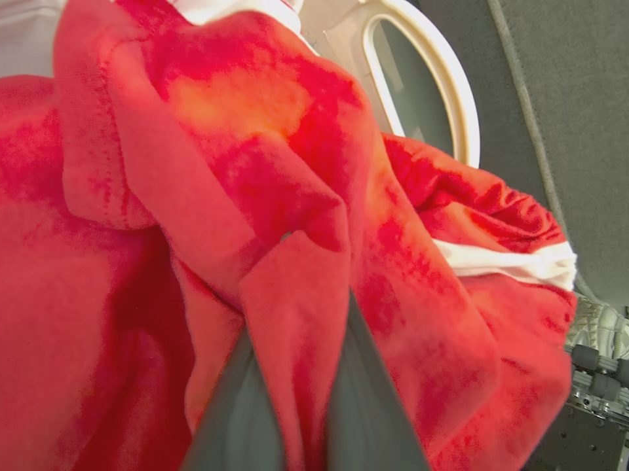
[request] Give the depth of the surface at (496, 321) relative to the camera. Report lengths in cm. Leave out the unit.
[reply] 12.0
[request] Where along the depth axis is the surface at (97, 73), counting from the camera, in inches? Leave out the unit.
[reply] 3.4
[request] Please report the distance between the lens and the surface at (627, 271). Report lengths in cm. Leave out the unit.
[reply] 27.2
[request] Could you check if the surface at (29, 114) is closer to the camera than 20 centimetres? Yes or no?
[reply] yes
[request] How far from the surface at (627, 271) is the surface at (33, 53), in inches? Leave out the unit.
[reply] 16.6
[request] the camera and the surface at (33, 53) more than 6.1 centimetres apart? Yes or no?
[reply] yes
